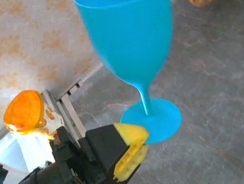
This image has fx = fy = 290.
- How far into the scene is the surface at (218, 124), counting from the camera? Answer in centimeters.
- I'd say 49.1 centimeters.
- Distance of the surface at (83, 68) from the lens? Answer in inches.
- It's about 29.3 inches away.
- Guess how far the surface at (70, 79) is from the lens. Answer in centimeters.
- Somewhere near 75.4 centimeters.
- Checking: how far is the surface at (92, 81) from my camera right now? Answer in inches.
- It's roughly 26.6 inches from the lens.
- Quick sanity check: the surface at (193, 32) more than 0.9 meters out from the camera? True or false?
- false
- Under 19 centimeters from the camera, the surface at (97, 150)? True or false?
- false
